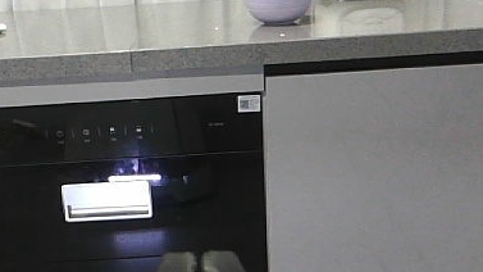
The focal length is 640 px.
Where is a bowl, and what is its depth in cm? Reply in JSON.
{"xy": [279, 5], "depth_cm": 118.2}
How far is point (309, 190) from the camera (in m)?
1.184
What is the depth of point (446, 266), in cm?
123.7
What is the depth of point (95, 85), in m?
1.116
